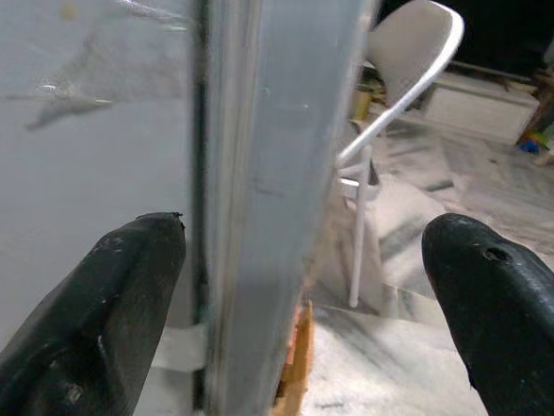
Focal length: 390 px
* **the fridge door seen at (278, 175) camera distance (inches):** 4.2
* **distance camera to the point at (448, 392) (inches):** 34.6
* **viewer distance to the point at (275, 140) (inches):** 4.0
